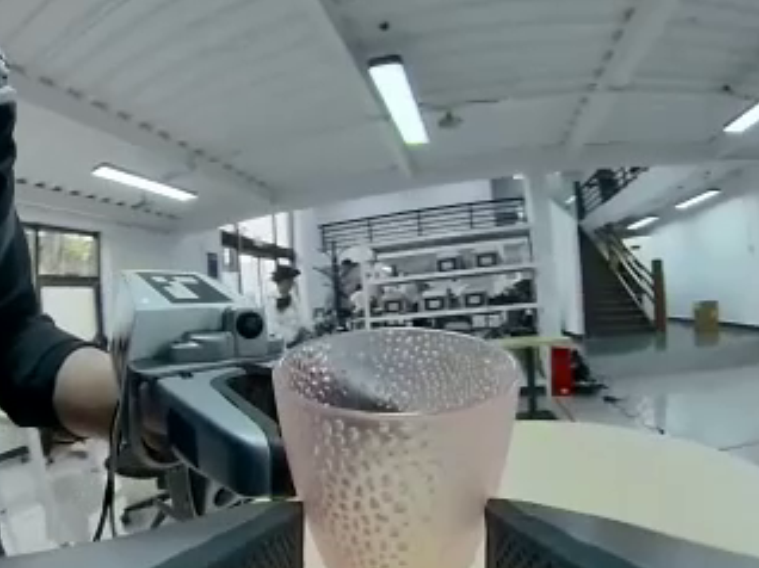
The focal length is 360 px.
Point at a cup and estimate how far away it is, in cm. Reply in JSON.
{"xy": [392, 459], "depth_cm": 9.3}
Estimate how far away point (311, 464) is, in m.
0.100
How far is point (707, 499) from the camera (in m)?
0.449
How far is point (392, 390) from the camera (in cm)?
13.2
